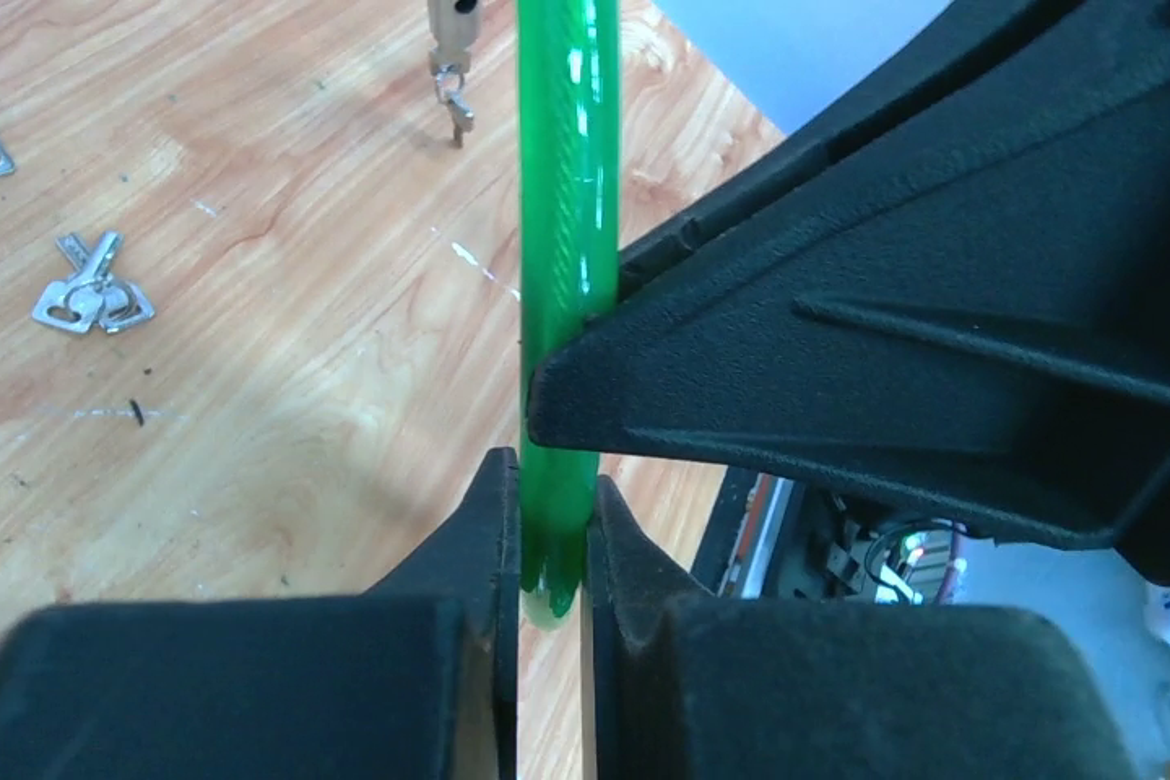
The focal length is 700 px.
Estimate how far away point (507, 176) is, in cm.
37.0
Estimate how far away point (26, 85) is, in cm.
26.0
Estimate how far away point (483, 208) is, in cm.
35.5
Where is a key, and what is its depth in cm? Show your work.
Pixel: (69, 309)
Edges: (56, 327), (118, 234)
Size in pixels = √((118 − 56)² + (327 − 234)²) = 112 px
True size ≈ 4.0 cm
Depth = focal length × true size ÷ size in pixels = 700 × 4.0 ÷ 112 = 25.0 cm
